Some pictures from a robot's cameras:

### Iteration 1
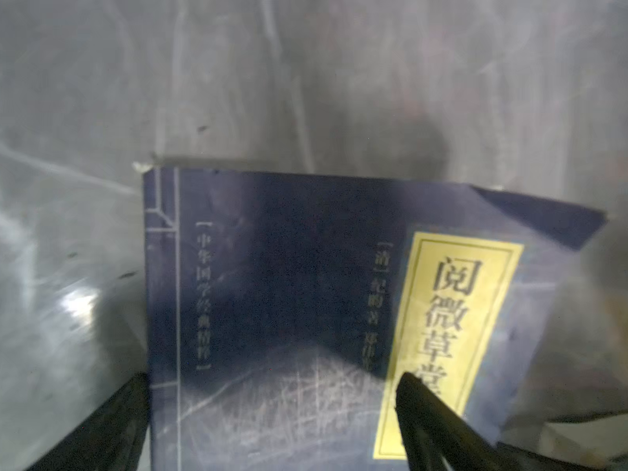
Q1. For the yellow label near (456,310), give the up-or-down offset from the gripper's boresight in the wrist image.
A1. 0.028 m up.

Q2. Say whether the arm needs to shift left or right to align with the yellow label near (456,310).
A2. Right.


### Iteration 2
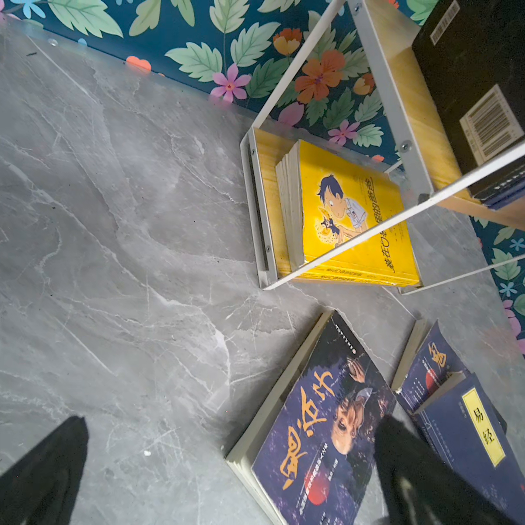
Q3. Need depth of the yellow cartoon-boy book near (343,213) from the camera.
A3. 0.372 m.


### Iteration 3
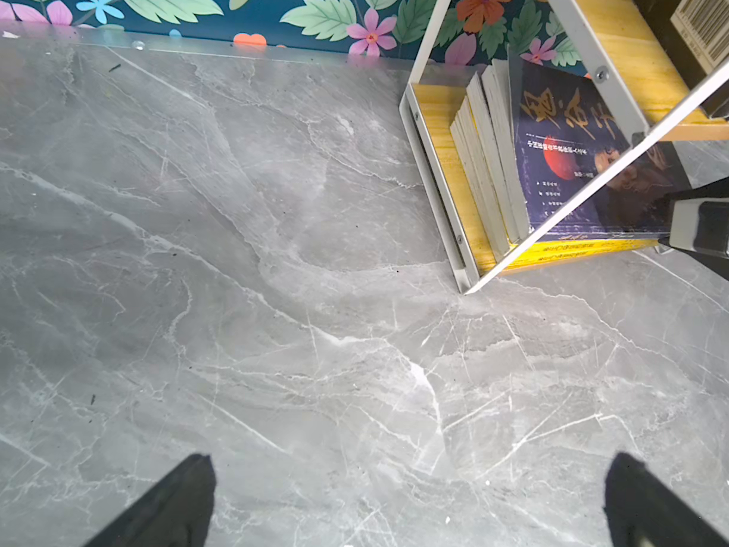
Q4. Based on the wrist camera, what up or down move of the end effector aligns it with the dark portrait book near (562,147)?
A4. 0.010 m up.

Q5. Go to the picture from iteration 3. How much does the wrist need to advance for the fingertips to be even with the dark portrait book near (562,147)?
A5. 0.269 m.

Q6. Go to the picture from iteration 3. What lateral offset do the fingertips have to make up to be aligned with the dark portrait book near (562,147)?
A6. 0.129 m right.

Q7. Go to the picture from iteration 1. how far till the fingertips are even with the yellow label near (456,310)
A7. 0.007 m.

